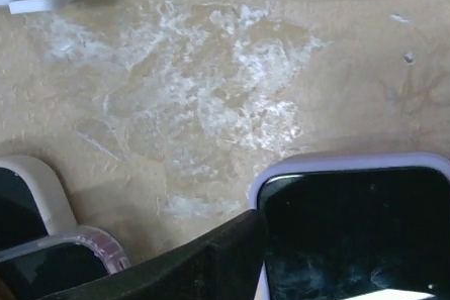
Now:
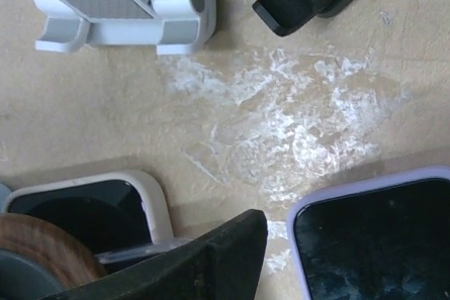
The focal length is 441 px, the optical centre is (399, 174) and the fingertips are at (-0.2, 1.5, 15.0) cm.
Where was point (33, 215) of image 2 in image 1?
out of view
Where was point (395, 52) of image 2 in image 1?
out of view
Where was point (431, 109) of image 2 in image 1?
[346, 57]
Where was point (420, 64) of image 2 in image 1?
[328, 5]
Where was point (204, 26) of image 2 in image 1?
out of view
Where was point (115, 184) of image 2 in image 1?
out of view
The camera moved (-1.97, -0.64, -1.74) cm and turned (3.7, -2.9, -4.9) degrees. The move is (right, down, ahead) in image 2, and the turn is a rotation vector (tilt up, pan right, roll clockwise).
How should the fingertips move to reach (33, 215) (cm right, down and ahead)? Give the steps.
In image 1: out of view, so can't triangulate
Depth: about 19.1 cm
Right of the camera: about -16.1 cm
Down from the camera: about 1.8 cm
Offset = (right, down, depth) - fingertips = (-16.1, 1.8, 19.1) - (-0.2, 1.5, 15.0) = (-15.9, 0.3, 4.1) cm
Between the fingers? no
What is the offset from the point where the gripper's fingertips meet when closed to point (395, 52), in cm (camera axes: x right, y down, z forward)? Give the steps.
In image 1: out of view, so can't triangulate
Depth: about 16.9 cm
Right of the camera = (x - centre x) * depth / focal length = (395 - 399) * 16.9 / 441 = -0.2 cm
Down from the camera = (y - centre y) * depth / focal length = (52 - 174) * 16.9 / 441 = -4.7 cm
Offset = (right, down, depth) - fingertips = (-0.2, -4.7, 16.9) - (-0.2, 1.5, 15.0) = (0.0, -6.2, 1.9) cm
Between the fingers? no
